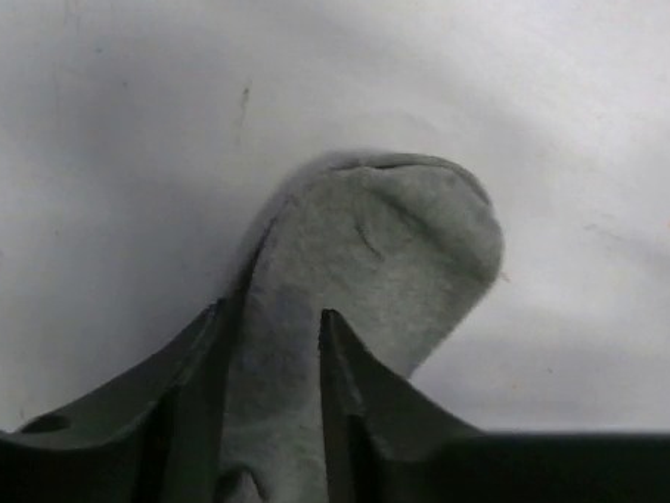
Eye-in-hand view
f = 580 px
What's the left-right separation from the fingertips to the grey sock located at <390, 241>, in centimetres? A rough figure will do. 3 centimetres right
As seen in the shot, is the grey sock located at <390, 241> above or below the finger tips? above
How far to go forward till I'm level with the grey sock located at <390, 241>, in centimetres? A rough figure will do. 3 centimetres
